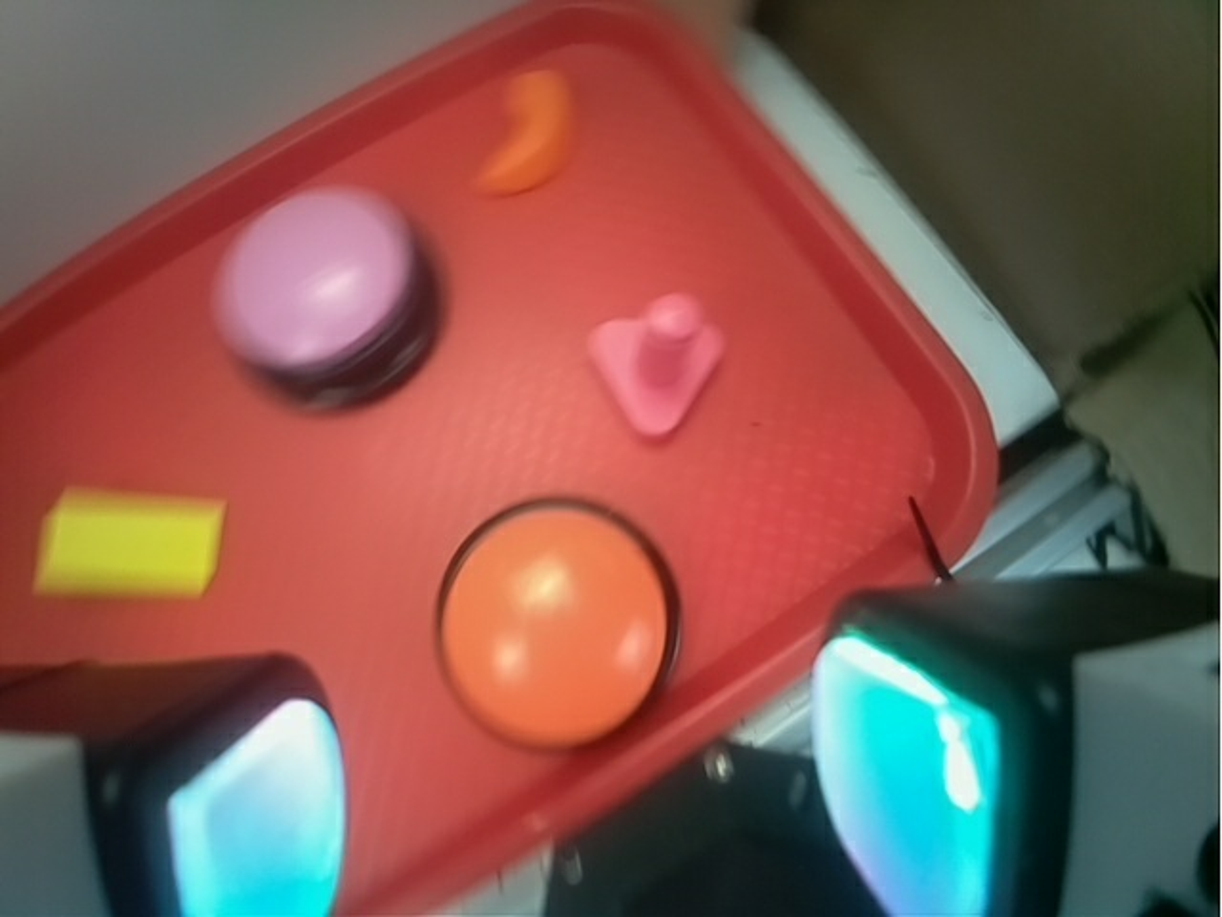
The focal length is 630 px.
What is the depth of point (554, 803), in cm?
20.8
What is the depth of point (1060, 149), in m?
0.209
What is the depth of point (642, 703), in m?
0.204
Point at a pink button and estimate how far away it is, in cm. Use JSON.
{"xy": [316, 276], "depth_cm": 23.1}
